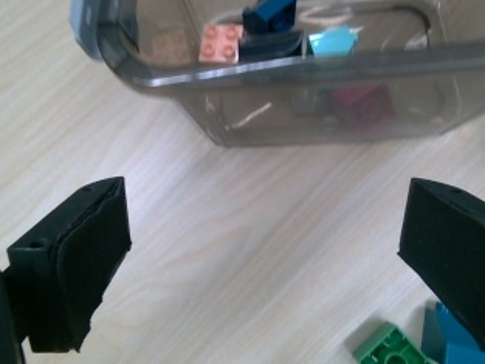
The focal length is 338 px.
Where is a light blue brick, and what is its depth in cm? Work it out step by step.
Position in the image: (332, 42)
Endpoints: (309, 43), (356, 39)
Apparent size = √((356 - 309)² + (43 - 39)²) = 47 px
Real size ≈ 3.3 cm
Distance = focal length · real size / apparent size = 338 · 3.3 / 47 = 23.7 cm
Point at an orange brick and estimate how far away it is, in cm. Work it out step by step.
Position in the image: (220, 44)
Endpoints: (202, 43), (239, 43)
Apparent size = 239 - 202 = 37 px
Real size ≈ 2.9 cm
Distance = focal length · real size / apparent size = 338 · 2.9 / 37 = 26.5 cm
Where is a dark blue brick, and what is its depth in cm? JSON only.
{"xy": [271, 9], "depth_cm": 25.0}
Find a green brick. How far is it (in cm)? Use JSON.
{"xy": [391, 347], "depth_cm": 19.7}
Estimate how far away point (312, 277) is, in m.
0.23
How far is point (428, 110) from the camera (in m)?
0.19
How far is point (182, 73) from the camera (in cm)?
13.8
